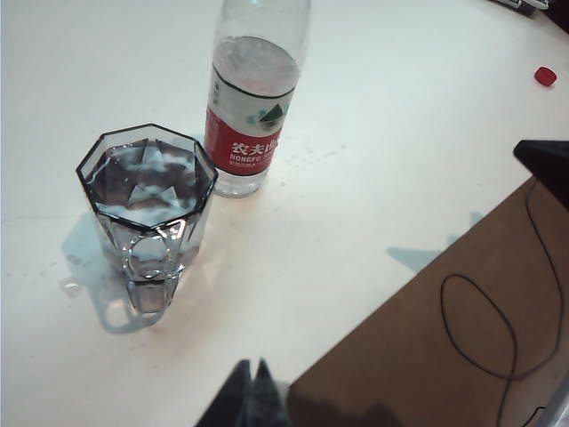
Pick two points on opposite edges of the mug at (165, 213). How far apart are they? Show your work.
True span ≈ 7.1 cm
Edge pixels: (101, 238), (209, 198)
Apparent span = √((209 − 101)² + (238 − 198)²) = 115 px
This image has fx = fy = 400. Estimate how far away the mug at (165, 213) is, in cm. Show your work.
Depth = focal length × true span ÷ apparent span = 400 × 7.1 ÷ 115 = 24.7 cm
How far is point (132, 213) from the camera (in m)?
0.24
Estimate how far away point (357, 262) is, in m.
0.38
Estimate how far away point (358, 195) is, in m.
0.43
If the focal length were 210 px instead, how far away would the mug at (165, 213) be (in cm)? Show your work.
Depth = focal length × true span ÷ apparent span = 210 × 7.1 ÷ 115 = 13.0 cm
